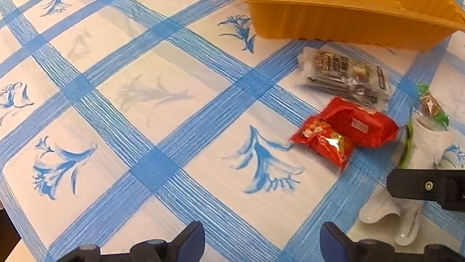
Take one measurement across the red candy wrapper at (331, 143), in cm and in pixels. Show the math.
Actual size ≈ 4.4 cm
Edge pixels: (301, 126), (350, 155)
Size in the image = √((350 − 301)² + (155 − 126)²) = 57 px
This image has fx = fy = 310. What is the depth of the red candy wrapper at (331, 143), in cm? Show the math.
Depth = focal length × actual size ÷ size in the image = 310 × 4.4 ÷ 57 = 23.9 cm
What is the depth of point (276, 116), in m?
0.25
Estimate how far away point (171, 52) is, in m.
0.28
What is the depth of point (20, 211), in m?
0.18
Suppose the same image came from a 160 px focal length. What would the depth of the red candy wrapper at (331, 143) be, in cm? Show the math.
Depth = focal length × actual size ÷ size in the image = 160 × 4.4 ÷ 57 = 12.4 cm
